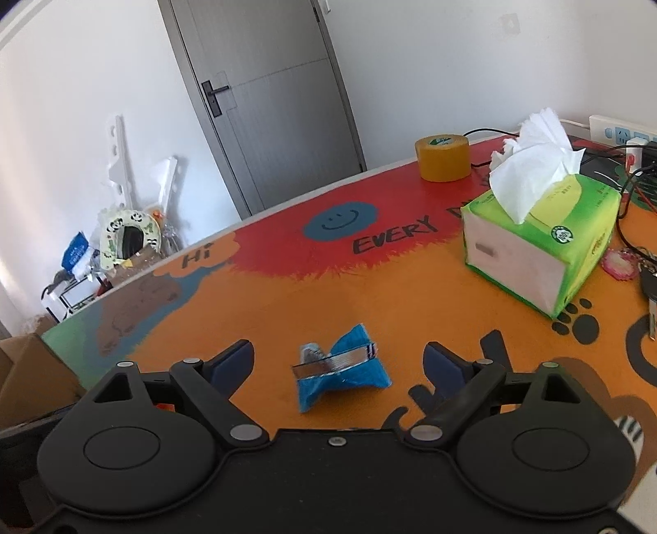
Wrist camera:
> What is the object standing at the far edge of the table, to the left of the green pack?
A roll of tape
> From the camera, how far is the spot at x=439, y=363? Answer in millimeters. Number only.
110
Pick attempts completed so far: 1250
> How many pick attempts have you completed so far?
I have completed 1250 pick attempts so far.
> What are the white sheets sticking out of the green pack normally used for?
They are normally used for wiping hands, faces or small spills.
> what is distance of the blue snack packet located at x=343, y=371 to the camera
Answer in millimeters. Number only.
171
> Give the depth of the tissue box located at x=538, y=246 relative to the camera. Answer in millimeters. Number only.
161
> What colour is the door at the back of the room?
The door is grey.
